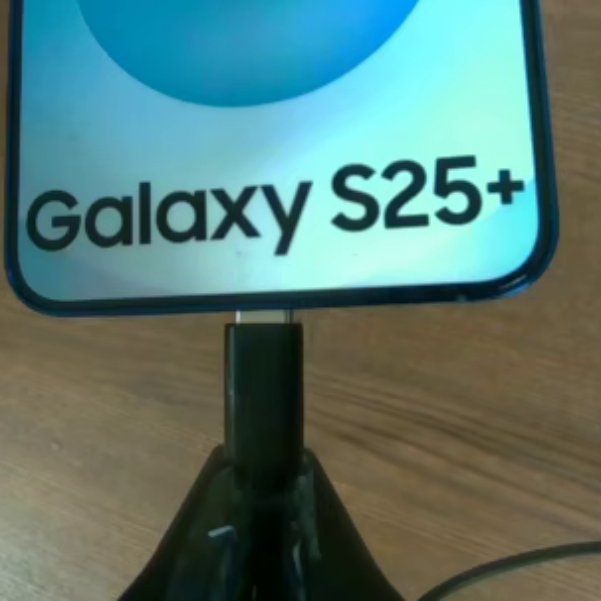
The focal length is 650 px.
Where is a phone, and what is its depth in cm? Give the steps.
Location: (278, 127)
Edges: (10, 101), (546, 101)
Apparent size = 546 - 10 = 536 px
Real size: about 7.7 cm
Depth = focal length * real size / apparent size = 650 * 7.7 / 536 = 9.3 cm
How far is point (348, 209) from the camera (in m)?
0.085
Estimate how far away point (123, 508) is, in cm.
33.7
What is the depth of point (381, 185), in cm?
8.4
